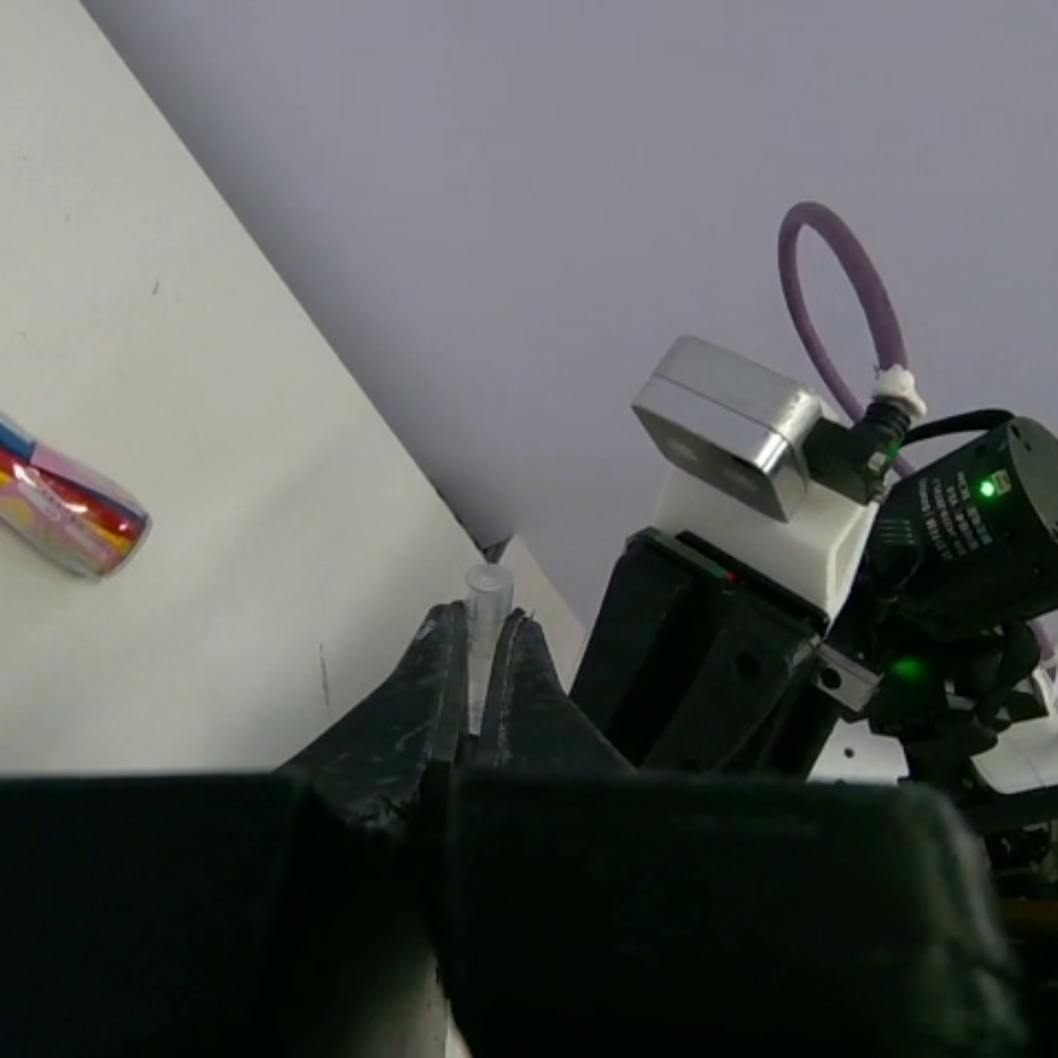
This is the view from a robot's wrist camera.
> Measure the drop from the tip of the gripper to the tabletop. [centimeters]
34.1
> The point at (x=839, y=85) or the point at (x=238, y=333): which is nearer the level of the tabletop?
point at (x=238, y=333)
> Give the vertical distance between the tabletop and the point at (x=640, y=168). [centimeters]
27.5
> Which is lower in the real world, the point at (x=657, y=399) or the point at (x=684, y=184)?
point at (x=684, y=184)
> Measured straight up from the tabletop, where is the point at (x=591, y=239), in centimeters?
21.8
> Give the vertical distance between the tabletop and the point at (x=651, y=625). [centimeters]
32.8
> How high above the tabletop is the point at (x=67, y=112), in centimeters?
0.0
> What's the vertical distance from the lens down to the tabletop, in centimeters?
42.6
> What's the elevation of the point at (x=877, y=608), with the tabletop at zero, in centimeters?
36.8
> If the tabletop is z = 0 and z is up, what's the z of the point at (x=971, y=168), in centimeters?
46.2
